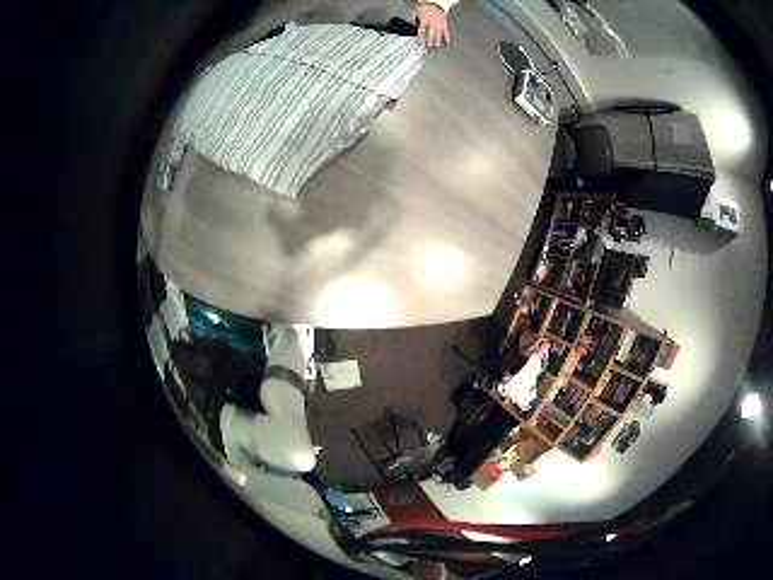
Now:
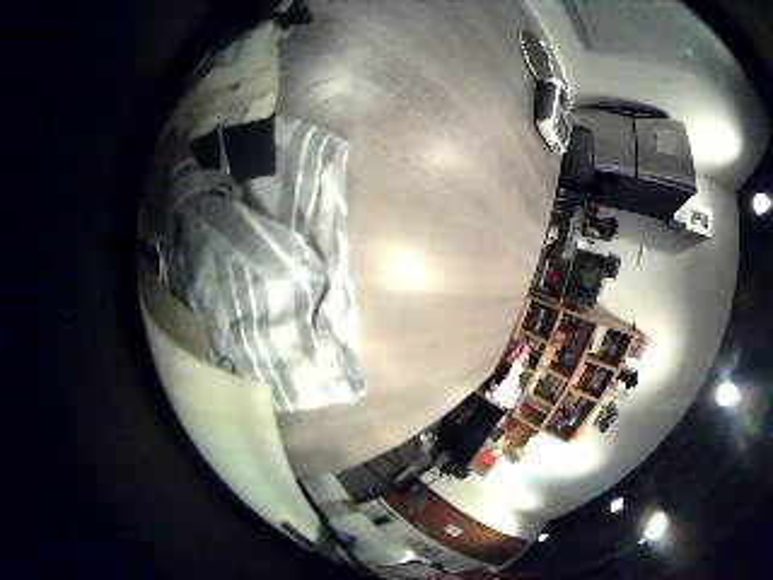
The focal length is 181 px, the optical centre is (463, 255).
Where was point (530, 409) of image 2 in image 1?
[546, 421]
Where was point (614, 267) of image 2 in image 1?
[643, 264]
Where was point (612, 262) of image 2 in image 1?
[641, 260]
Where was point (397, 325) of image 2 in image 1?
[402, 179]
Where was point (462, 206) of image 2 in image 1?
[449, 131]
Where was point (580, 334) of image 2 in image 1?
[607, 339]
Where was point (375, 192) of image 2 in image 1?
[402, 113]
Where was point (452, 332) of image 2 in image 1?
[441, 214]
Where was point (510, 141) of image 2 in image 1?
[487, 107]
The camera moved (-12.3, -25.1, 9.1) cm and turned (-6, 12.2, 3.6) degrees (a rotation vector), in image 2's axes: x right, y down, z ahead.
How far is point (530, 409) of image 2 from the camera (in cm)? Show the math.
Match in image 1: (546, 421)
Lens distortion: too large to triangulate
Estimated depth ≈ 174.3 cm
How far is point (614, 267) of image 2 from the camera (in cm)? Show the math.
Match in image 1: (643, 264)
Lens distortion: too large to triangulate
Estimated depth ≈ 134.7 cm
